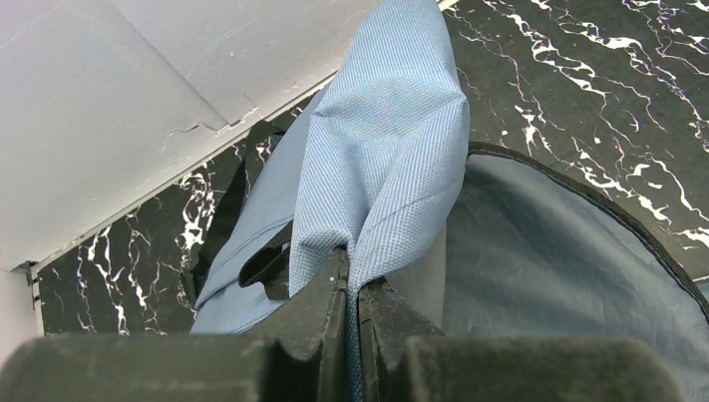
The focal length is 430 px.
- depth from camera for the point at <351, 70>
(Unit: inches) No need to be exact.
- 7 in
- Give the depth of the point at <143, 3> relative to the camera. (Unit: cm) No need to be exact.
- 43 cm
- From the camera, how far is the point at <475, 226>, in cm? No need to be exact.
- 35 cm
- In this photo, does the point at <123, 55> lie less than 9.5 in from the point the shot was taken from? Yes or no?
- No
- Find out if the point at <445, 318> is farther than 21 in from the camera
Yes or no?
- No
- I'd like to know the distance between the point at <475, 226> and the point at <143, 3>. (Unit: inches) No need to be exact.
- 15 in
